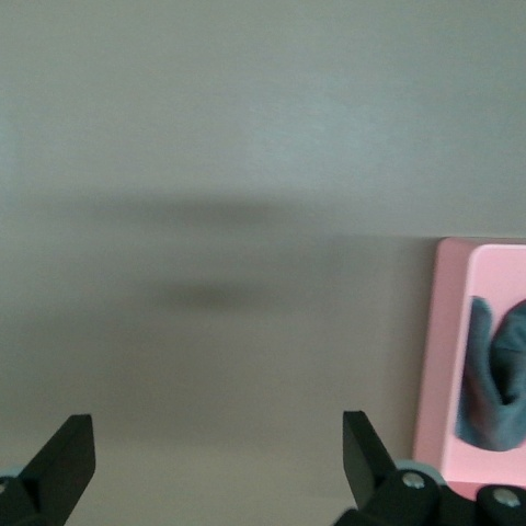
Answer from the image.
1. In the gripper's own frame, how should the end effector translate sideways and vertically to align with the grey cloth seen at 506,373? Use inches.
11.7 inches right / 3.6 inches down
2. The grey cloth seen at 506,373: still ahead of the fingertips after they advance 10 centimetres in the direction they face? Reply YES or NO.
YES
